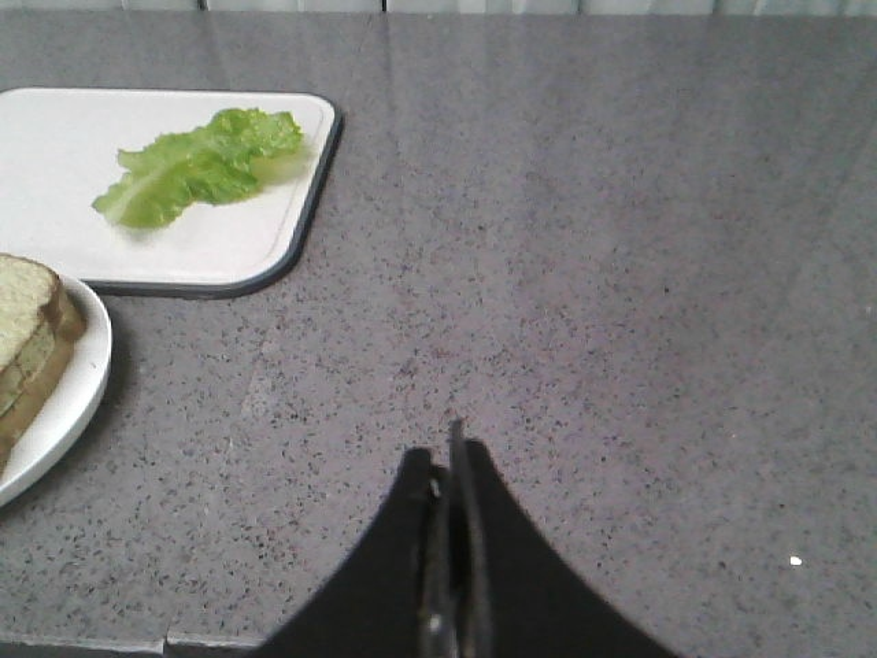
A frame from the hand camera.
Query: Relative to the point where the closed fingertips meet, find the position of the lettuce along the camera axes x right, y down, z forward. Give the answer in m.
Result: (-0.163, -0.137, 0.360)
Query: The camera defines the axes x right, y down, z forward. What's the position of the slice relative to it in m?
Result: (-0.203, 0.005, 0.352)
